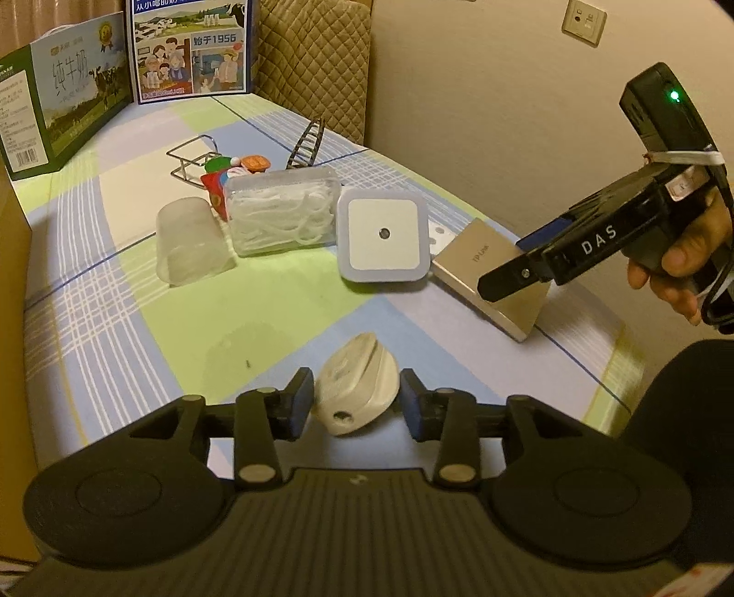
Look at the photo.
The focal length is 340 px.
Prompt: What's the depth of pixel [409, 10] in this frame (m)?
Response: 0.654

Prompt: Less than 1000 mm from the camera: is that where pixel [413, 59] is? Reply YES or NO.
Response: YES

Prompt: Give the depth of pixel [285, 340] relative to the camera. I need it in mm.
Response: 211

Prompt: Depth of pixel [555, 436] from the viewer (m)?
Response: 0.075

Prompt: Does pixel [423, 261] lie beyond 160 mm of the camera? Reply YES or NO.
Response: YES

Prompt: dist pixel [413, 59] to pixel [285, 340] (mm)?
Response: 852

